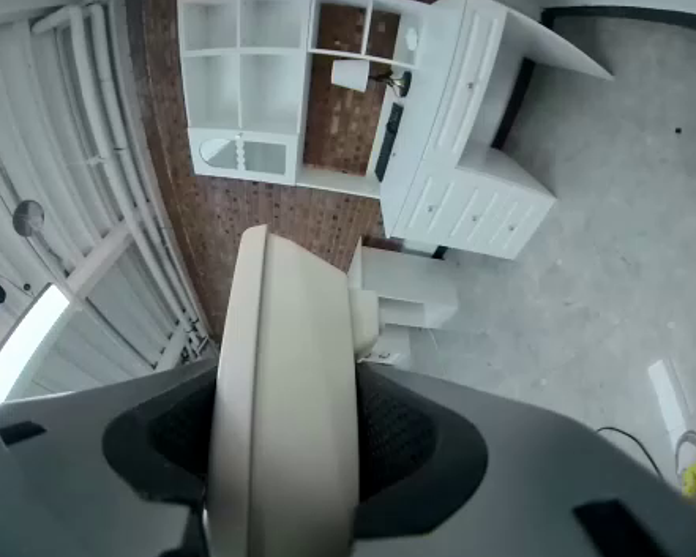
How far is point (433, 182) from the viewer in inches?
36.93

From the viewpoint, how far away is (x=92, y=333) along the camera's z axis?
1408 millimetres

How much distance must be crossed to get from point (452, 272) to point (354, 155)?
122.0 centimetres

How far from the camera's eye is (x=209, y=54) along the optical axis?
73.9 cm

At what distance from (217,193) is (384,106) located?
1.410 metres

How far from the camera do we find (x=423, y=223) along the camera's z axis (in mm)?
1094

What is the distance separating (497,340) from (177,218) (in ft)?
8.964

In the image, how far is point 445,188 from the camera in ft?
3.144

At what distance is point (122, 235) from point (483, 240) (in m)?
2.592

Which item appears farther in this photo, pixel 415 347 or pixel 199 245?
pixel 415 347

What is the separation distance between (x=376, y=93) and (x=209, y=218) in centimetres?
168.5

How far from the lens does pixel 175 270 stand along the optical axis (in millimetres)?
2151

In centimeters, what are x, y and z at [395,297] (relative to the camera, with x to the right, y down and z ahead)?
(33.0, 13.3, 170.2)

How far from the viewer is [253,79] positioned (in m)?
0.994

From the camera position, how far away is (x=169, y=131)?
1247 mm

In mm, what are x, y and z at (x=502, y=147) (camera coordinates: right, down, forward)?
(1048, -812, 1356)

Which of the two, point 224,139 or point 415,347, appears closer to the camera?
point 224,139

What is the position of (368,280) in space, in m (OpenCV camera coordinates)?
(0.146, 0.012, 1.723)

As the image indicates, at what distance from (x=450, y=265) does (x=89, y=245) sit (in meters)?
3.065

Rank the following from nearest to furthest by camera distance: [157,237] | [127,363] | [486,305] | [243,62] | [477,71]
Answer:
[477,71] → [243,62] → [486,305] → [157,237] → [127,363]

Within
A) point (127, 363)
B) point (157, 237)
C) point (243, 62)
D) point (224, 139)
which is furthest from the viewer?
point (127, 363)

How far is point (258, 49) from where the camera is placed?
0.762 m
